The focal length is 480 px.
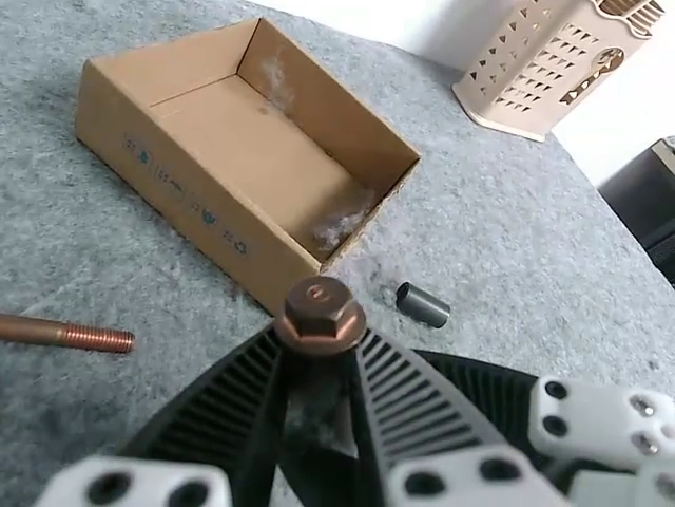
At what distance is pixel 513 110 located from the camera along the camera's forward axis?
0.578m

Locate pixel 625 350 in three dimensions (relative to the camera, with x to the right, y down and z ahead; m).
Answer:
(0.245, 0.083, 0.408)

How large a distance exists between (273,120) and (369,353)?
27.6cm

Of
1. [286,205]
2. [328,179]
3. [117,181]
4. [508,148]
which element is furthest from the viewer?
[508,148]

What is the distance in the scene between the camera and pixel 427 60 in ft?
1.837

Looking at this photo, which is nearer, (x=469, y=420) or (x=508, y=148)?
(x=469, y=420)

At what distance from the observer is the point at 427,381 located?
9.5 centimetres

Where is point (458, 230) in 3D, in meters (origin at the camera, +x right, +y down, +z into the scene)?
(0.097, -0.018, 0.387)

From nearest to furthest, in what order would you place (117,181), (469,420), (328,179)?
(469,420) < (117,181) < (328,179)

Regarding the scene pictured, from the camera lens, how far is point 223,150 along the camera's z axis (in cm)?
30.5

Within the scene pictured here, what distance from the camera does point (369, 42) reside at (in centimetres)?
51.0

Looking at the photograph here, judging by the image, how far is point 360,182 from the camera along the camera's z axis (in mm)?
360

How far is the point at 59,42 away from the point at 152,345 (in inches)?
7.79

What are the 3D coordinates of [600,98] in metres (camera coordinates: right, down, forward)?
(0.469, -0.276, 0.855)

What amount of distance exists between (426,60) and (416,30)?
38 millimetres

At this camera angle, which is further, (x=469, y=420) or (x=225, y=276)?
(x=225, y=276)

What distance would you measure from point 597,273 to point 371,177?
259 millimetres

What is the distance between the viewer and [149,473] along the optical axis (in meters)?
0.073

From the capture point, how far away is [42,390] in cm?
18.2

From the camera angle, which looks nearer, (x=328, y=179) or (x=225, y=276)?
(x=225, y=276)

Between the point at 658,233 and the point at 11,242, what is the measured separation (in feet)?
4.591

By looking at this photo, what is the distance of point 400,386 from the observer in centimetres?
9.6

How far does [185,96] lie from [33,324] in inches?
7.13
